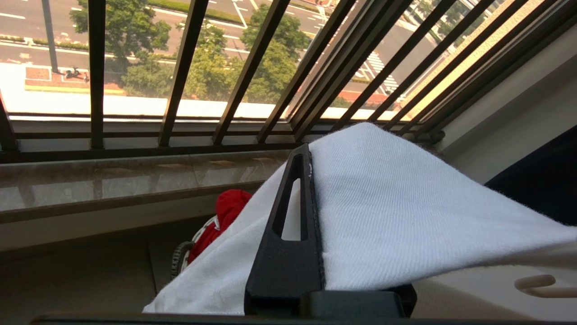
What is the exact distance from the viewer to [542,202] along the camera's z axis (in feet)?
1.908
